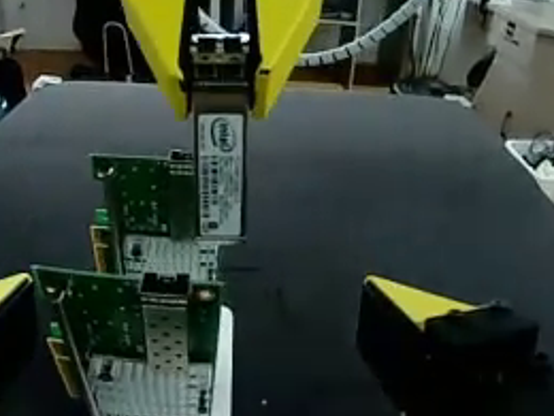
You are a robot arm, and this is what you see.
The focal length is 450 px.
Q1. What's the range from the camera to point (13, 126)?
A1. 49.8 cm

Q2. Which one is less deep in the scene, point (263, 195) or point (67, 9)?
A2. point (263, 195)

Q3. Figure out whether point (139, 395) or point (254, 331) is nearer the camera.
A3. point (139, 395)

